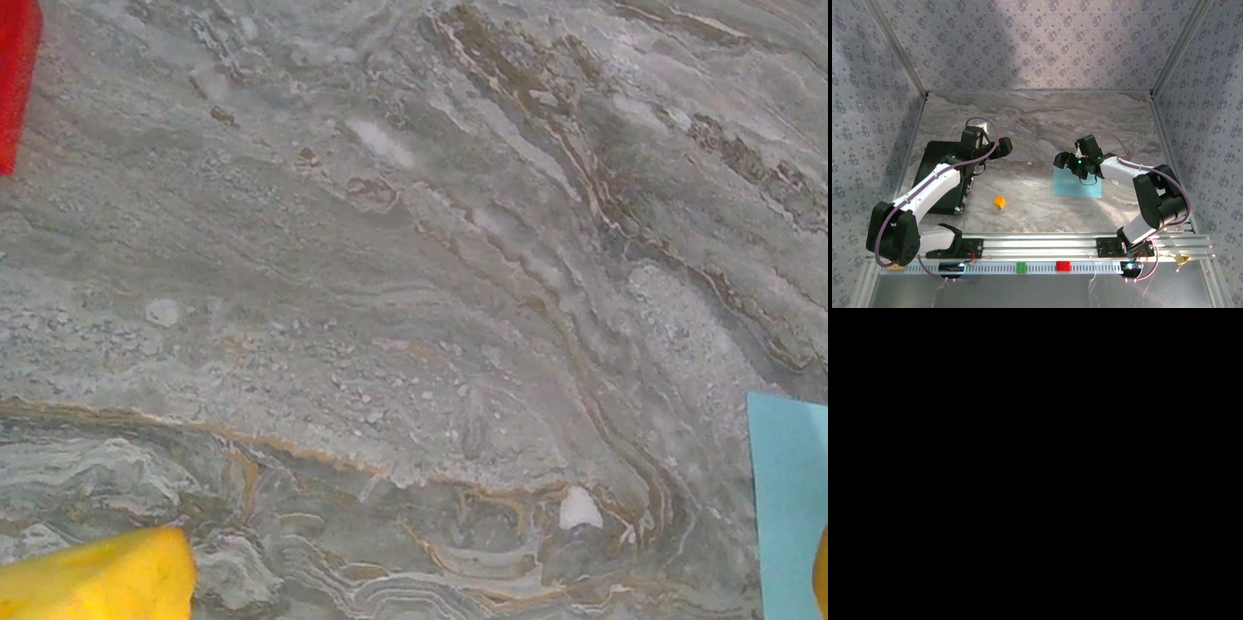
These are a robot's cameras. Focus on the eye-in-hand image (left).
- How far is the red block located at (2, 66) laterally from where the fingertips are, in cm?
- left by 15.9 cm
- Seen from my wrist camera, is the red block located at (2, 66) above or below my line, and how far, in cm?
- up by 6.2 cm
